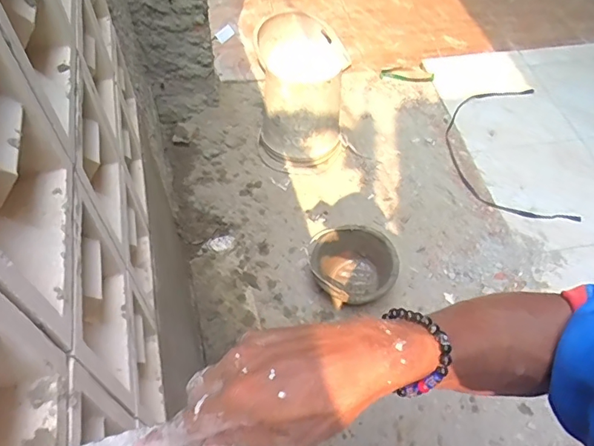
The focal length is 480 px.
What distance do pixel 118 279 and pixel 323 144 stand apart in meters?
1.175

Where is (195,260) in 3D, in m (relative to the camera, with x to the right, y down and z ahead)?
(-0.320, 0.119, 1.498)

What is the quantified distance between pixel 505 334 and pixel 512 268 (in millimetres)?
1346

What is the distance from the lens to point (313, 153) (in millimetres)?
1696

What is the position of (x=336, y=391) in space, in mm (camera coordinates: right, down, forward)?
(23, 100, 282)

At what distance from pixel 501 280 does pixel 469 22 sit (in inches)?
53.15

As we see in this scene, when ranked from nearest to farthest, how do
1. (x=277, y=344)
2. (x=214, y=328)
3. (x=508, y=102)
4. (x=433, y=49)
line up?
(x=277, y=344)
(x=214, y=328)
(x=508, y=102)
(x=433, y=49)

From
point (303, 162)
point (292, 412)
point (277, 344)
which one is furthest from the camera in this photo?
point (303, 162)

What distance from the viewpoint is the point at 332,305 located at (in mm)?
1423

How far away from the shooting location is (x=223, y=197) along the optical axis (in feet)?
5.404

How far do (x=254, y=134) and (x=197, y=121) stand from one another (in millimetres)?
244

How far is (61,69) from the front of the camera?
542 mm

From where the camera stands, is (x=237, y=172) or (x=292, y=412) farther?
(x=237, y=172)

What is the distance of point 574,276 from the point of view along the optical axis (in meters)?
1.616

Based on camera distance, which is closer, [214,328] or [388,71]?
[214,328]

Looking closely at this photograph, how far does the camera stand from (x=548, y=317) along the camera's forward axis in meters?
0.364

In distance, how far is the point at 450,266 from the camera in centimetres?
154.0

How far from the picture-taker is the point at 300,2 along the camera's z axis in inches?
92.33

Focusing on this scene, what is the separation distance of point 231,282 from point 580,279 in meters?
1.193

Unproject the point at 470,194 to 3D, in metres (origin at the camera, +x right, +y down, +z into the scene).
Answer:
(0.626, -0.103, 1.714)

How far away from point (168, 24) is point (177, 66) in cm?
16.1

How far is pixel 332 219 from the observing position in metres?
1.607

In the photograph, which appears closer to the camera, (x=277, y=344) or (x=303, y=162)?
(x=277, y=344)
